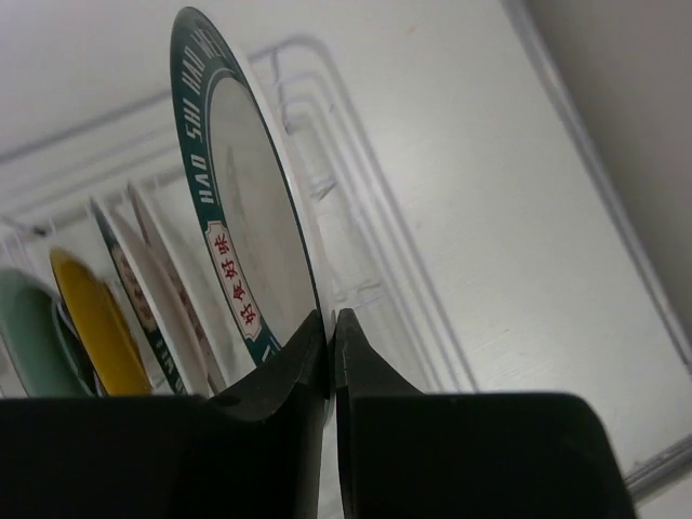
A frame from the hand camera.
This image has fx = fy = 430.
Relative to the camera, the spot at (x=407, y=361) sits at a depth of 15.8 inches.
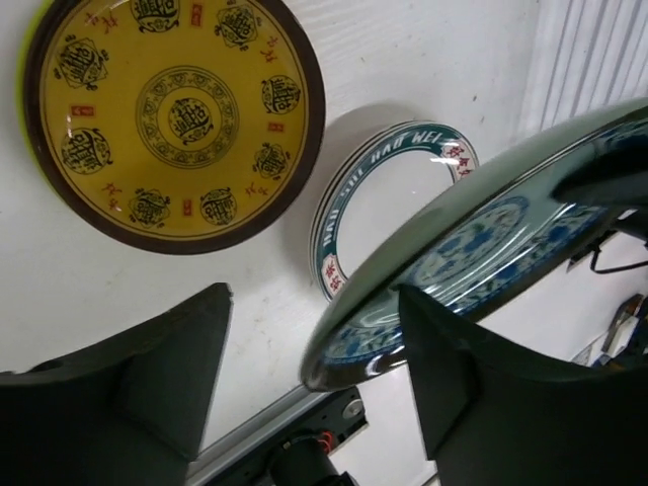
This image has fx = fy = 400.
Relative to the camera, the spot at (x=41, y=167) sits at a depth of 7.0 inches.
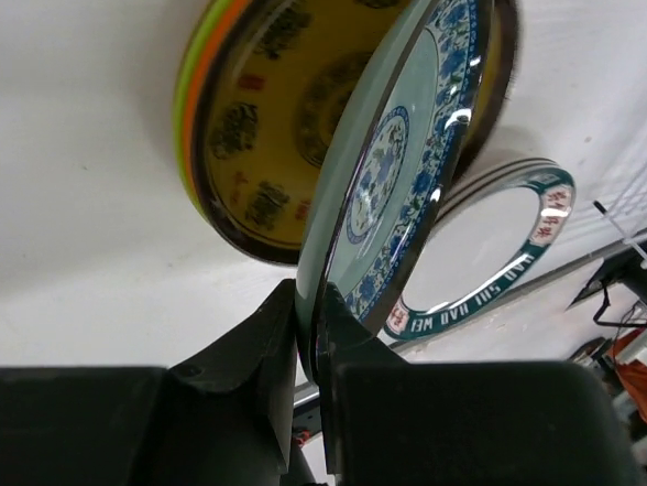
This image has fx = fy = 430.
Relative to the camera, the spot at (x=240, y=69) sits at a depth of 5.6 inches.
